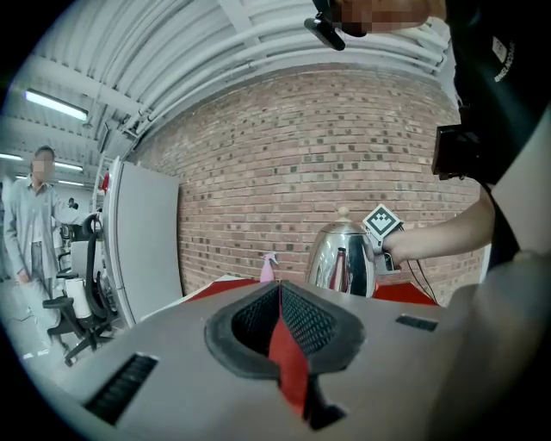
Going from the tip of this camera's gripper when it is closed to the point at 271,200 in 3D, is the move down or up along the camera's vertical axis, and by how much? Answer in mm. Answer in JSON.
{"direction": "up", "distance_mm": 171}

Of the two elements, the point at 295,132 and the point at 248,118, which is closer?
the point at 295,132

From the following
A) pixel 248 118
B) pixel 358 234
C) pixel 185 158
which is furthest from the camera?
pixel 185 158

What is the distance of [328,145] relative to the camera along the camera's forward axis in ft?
2.291

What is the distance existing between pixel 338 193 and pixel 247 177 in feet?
1.900

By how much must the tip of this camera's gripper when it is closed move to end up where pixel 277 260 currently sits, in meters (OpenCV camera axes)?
(-0.010, 0.196, 0.658)

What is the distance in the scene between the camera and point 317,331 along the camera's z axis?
0.063 meters

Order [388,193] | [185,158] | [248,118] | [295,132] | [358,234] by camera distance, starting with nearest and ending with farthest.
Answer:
[358,234], [388,193], [295,132], [248,118], [185,158]

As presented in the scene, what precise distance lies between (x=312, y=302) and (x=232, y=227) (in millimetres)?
856

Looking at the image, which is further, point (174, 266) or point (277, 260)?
point (174, 266)

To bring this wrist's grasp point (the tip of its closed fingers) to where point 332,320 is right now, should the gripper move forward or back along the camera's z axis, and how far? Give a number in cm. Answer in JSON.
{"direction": "back", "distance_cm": 5.5}

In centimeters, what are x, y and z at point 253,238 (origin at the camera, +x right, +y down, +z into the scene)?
(-15.5, 11.9, 81.4)

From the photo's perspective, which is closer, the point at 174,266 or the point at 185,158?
the point at 174,266

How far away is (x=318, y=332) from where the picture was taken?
2.42 inches

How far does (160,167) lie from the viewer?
1.168 m

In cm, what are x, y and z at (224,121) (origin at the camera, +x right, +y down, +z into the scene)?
(-46.0, -83.7, 91.8)

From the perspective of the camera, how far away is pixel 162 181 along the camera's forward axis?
80.3 centimetres

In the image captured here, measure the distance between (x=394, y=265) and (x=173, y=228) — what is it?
133.5 centimetres

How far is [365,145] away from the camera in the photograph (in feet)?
2.092

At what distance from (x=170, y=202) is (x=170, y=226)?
0.198 metres

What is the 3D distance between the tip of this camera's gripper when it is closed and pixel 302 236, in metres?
0.638

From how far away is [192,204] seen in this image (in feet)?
3.200

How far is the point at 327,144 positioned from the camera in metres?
0.700

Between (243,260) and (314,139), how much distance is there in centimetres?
90.8

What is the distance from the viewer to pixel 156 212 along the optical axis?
76.9 centimetres

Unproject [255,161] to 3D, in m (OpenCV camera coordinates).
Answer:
(-0.152, -0.389, 0.824)

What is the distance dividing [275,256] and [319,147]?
0.712m
